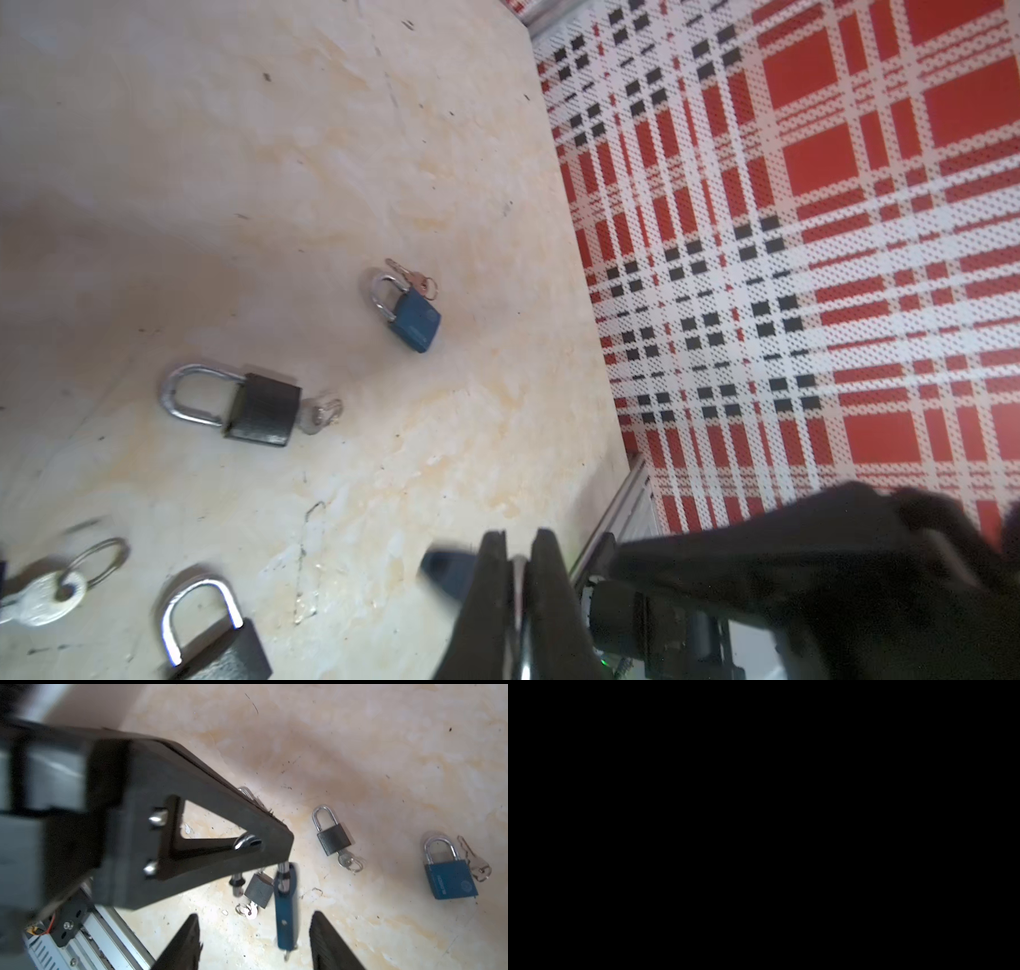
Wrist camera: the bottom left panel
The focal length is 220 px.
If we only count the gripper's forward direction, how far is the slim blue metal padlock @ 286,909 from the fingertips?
1.7 centimeters.
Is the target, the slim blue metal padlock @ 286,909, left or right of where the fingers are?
Right.
